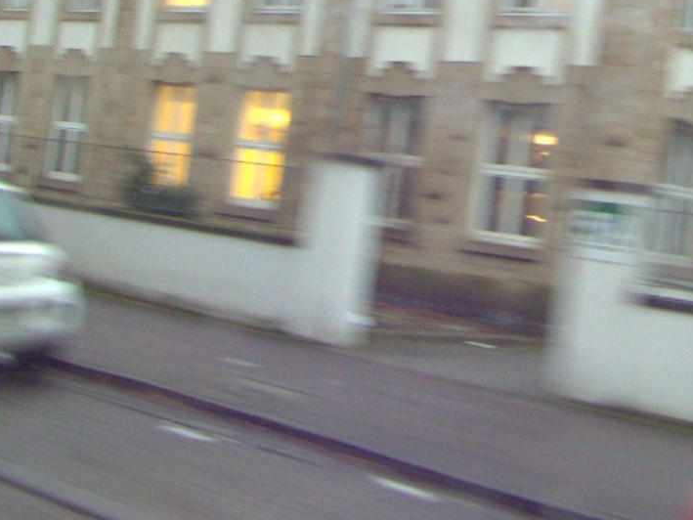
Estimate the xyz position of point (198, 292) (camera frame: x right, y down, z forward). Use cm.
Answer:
(-166, 35, 1124)

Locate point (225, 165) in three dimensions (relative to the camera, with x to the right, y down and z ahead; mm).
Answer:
(-2355, -1802, 19267)

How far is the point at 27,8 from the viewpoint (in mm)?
23193

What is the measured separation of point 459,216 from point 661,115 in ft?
12.0

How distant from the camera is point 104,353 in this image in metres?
8.53

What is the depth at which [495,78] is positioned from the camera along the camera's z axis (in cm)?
1597

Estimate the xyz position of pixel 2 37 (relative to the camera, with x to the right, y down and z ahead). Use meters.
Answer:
(-8.10, -5.10, 23.47)

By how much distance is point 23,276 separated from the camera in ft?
23.8

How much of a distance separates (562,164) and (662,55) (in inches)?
88.2

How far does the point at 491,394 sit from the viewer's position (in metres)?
8.50

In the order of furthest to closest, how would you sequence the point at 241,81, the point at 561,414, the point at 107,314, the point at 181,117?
the point at 181,117
the point at 241,81
the point at 107,314
the point at 561,414

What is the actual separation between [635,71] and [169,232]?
24.8 ft

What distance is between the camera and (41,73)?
22522 millimetres

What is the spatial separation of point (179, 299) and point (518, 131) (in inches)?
272

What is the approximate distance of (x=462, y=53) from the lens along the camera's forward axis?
16.3 metres

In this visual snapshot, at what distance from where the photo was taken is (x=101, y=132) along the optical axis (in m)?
21.3

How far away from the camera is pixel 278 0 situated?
20651 mm

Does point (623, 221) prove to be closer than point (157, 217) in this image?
Yes

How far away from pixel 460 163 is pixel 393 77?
204 centimetres

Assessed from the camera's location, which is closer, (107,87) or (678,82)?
(678,82)

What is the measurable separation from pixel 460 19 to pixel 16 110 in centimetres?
1270

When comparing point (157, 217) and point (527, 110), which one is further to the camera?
point (527, 110)

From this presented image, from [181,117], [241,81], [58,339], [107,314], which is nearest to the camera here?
[58,339]
